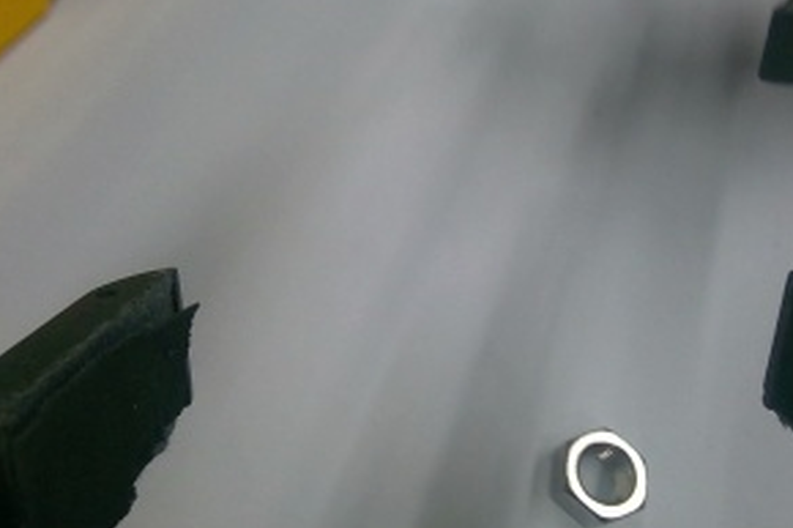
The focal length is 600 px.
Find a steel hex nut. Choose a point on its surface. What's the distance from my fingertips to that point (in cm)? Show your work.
Where the fingertips would meet: at (474, 291), depth ≈ 11.4 cm
Steel hex nut: at (600, 463), depth ≈ 15.5 cm
Ahead = object depth - fingertip depth = 15.5 - 11.4 = 4.1 cm
Right of the fingertips ≈ 3.6 cm
Down from the fingertips ≈ 4.8 cm
Total distance = √(ahead² + right² + down²) = √(4.1² + 3.6² + 4.8²) = 7.3 cm
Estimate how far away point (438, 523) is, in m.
0.15
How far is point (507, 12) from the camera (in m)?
0.25
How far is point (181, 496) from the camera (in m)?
0.14
